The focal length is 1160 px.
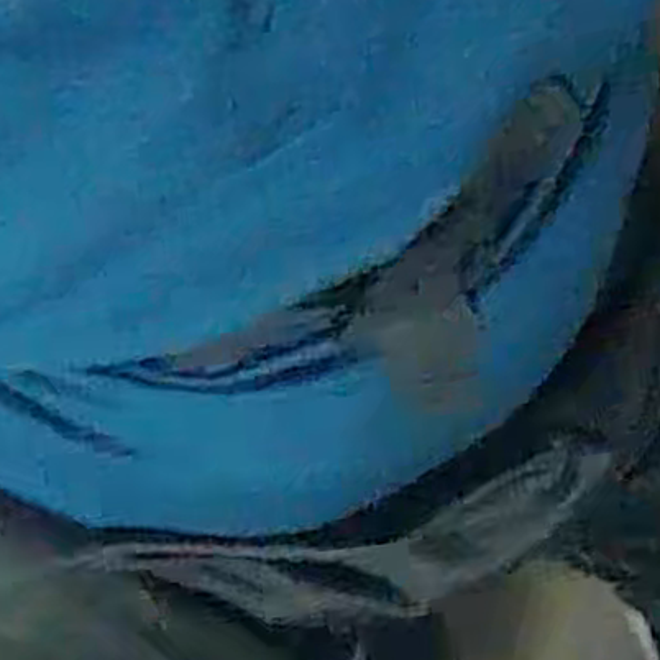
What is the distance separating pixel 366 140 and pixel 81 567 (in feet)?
0.79

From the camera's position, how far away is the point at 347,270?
31.0cm

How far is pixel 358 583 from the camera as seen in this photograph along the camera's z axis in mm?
450

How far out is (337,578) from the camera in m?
0.45

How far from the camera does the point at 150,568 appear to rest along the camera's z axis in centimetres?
44.3

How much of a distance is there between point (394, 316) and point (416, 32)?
0.09 m

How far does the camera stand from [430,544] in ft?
1.49

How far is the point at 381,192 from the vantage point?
293 mm

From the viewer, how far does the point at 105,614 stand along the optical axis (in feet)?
1.45

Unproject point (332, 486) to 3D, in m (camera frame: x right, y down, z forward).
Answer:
(0.001, 0.060, 0.439)

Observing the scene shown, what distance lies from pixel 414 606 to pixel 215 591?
7.8cm

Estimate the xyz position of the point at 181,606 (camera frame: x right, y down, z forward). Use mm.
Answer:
(-57, 106, 439)

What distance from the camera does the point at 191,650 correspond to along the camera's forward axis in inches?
17.02

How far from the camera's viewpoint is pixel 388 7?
0.26 m

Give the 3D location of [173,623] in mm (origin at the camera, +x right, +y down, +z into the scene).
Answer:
(-60, 112, 436)

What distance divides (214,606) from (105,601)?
0.139 feet

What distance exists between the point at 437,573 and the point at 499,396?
75 mm
